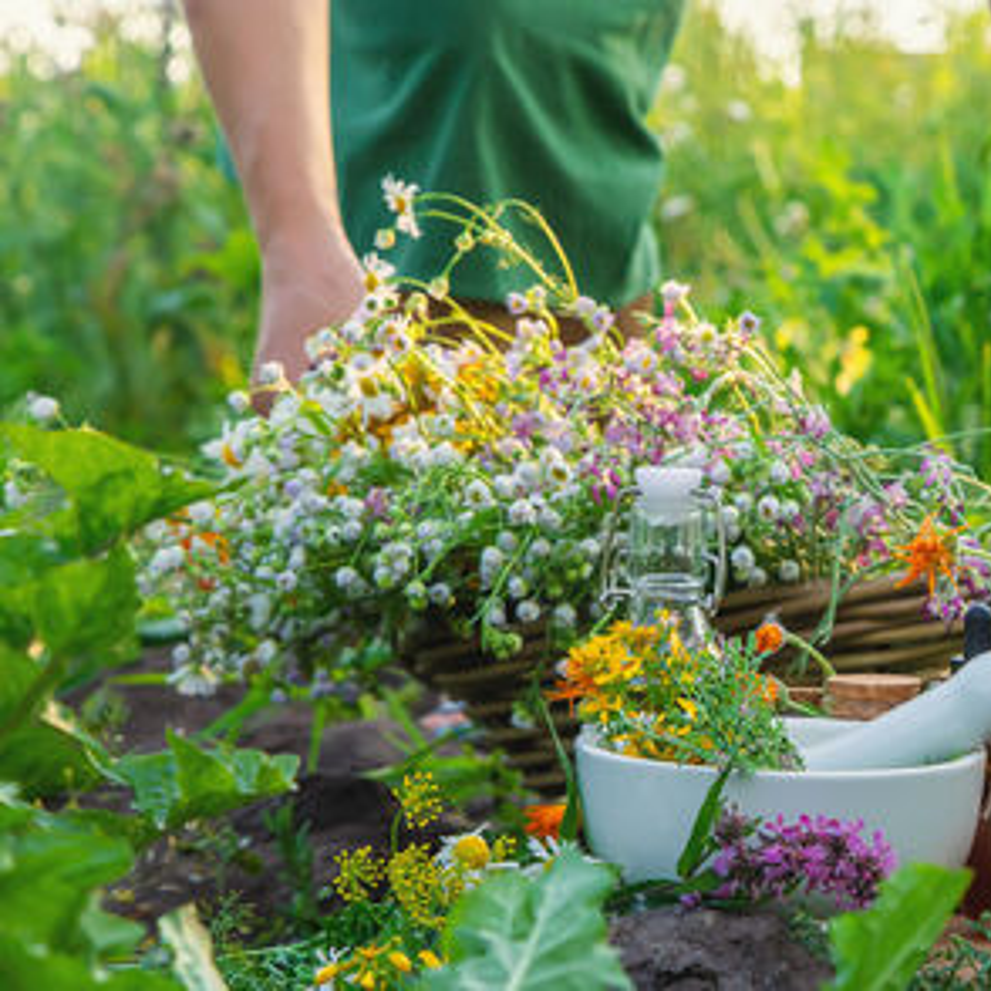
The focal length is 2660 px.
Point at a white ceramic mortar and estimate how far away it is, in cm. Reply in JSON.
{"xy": [679, 793], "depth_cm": 89.9}
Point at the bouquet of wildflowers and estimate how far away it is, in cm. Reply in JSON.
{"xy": [524, 470], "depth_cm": 101.2}
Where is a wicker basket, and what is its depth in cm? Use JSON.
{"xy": [800, 608], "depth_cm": 106.3}
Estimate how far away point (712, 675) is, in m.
0.919
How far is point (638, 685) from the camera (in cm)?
92.2
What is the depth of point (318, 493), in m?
1.054
